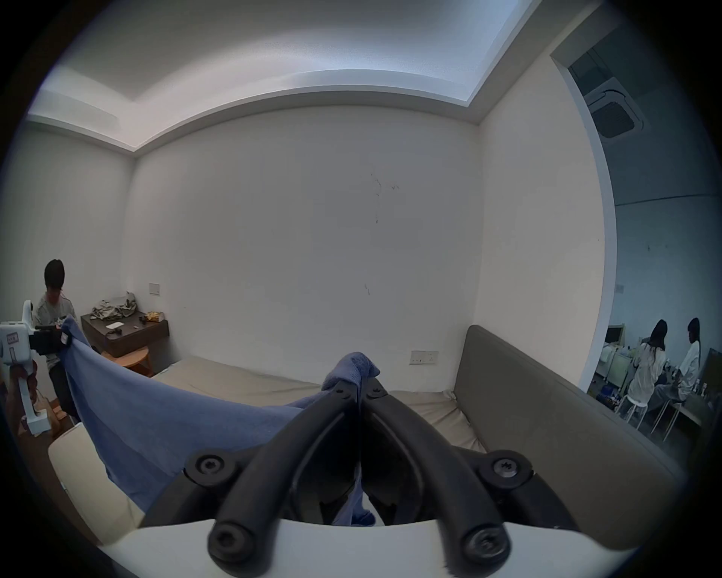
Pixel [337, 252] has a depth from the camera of 46.6 inches.
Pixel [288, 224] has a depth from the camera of 46.2 inches.
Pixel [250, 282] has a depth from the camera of 48.0 inches.
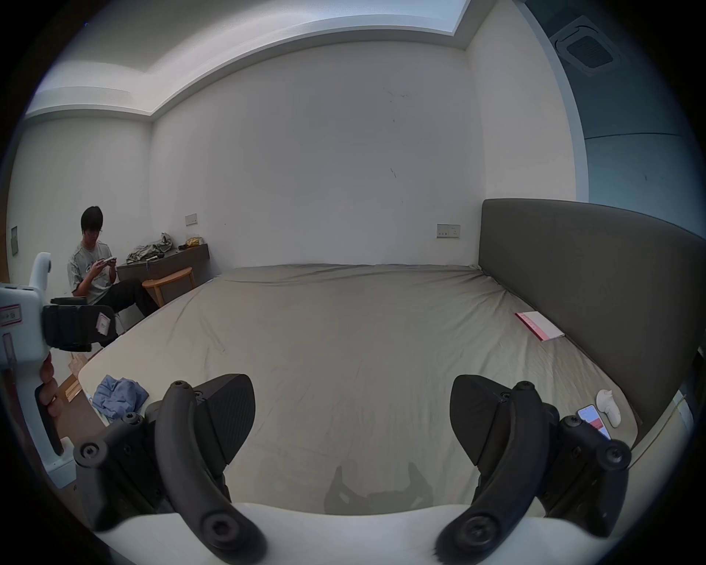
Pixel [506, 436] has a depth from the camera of 1.8 inches.
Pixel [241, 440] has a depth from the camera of 2.7 inches.
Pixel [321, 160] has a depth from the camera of 50.0 inches.
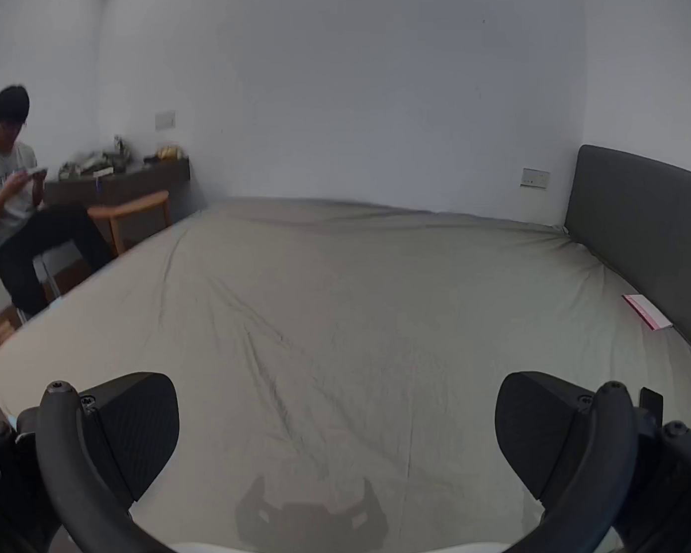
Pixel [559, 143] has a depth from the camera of 43.5 inches.
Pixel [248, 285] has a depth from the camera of 29.8 inches.
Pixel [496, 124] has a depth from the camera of 44.6 inches.
